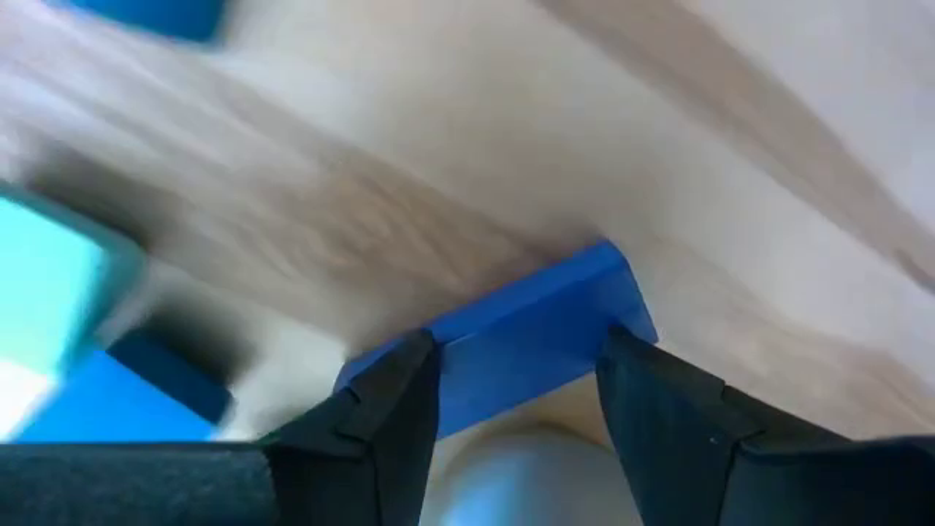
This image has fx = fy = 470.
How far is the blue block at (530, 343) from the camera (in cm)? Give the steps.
Physical size ≈ 2.7 cm
Endpoints: (504, 287), (551, 389)
Size in pixels = √((551 − 504)² + (389 − 287)²) = 112 px
Depth = focal length × physical size / size in pixels = 470 × 2.7 / 112 = 11.3 cm
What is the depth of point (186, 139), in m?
0.10
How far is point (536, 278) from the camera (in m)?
0.11
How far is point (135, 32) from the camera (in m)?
0.09
